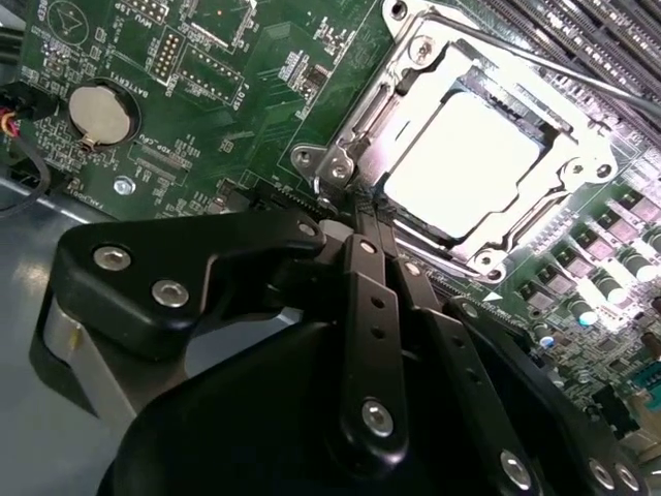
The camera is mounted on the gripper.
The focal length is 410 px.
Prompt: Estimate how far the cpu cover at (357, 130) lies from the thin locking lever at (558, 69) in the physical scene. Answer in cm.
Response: Somewhere around 7 cm.

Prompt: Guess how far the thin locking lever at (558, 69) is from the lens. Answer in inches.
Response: 5 in from the camera.

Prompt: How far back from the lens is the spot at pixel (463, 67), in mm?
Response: Close to 127 mm.

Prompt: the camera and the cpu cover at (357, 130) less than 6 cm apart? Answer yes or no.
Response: no

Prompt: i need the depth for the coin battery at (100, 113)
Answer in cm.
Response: I'd estimate 14 cm.

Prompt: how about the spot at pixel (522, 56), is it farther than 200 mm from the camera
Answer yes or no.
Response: no

